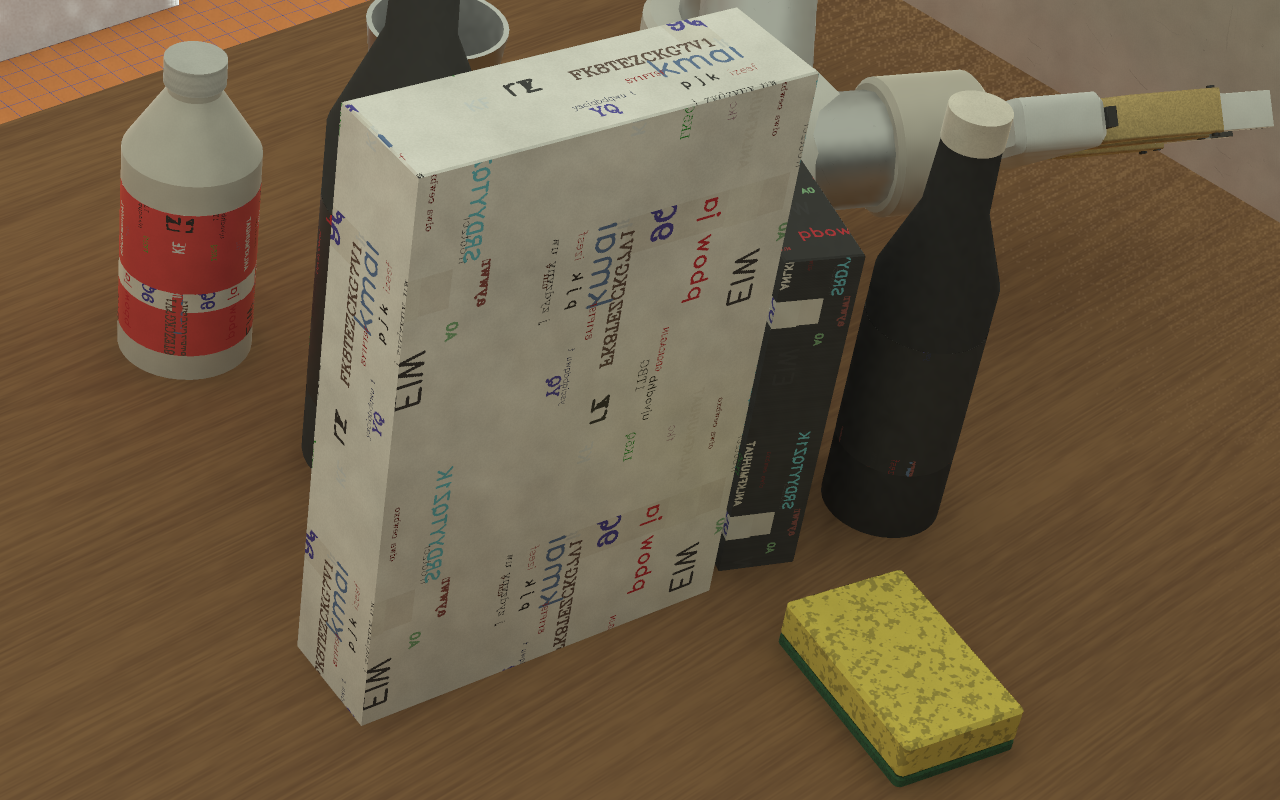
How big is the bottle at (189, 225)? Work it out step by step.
Physical size: about 17.4 cm
Opposite edges: (184, 379), (195, 41)
Size in the image = sqrt((195 - 184)^2 + (379 - 41)^2) = 338 px
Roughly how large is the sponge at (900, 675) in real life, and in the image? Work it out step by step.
Physical size: about 10.4 cm
Opposite edges: (831, 589), (970, 762)
Size in the image = sqrt((970 - 831)^2 + (762 - 589)^2) = 222 px
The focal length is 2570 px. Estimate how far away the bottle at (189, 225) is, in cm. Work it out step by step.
Depth = focal length * physical size / size in the image = 2570 * 17.4 / 338 = 132.3 cm
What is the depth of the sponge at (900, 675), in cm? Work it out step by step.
Depth = focal length * physical size / size in the image = 2570 * 10.4 / 222 = 120.4 cm
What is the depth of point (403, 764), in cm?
110.6
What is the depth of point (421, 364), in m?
1.005
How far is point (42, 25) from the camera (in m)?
3.182
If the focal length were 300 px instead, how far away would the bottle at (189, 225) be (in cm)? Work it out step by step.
Depth = focal length * physical size / size in the image = 300 * 17.4 / 338 = 15.4 cm
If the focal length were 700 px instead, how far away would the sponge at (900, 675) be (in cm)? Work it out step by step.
Depth = focal length * physical size / size in the image = 700 * 10.4 / 222 = 32.8 cm
